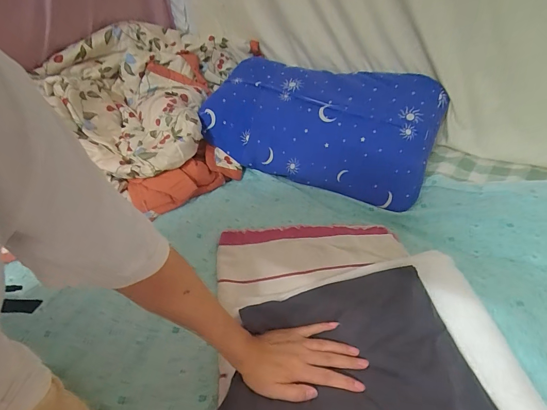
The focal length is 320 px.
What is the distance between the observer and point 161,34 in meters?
1.05

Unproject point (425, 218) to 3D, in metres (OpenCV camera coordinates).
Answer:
(0.335, 0.030, 0.711)

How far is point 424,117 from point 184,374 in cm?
71.9

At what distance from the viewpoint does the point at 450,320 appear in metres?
0.48

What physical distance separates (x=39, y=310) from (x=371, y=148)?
0.73 meters

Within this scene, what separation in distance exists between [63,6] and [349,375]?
3.636 feet

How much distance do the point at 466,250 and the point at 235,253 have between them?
1.565 feet

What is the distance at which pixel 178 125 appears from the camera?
2.550 feet

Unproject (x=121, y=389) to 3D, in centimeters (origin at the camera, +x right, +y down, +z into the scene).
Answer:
(-22.7, 27.5, 48.0)

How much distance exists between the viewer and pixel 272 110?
0.81m

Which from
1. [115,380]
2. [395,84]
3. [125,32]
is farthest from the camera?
[125,32]

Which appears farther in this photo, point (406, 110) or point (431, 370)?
point (406, 110)

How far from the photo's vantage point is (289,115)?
807 mm

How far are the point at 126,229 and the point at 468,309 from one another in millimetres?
475

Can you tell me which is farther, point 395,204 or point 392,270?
point 395,204

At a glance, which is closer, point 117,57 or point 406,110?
point 406,110

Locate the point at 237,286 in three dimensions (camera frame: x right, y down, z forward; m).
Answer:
(-0.066, 0.150, 0.591)

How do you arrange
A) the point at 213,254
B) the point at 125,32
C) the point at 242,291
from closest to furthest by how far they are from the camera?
the point at 242,291 → the point at 213,254 → the point at 125,32

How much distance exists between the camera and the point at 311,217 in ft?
2.39

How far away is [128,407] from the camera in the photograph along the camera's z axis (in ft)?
1.51

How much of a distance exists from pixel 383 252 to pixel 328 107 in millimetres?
385

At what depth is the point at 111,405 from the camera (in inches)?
18.38

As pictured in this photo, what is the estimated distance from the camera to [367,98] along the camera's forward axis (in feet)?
2.62
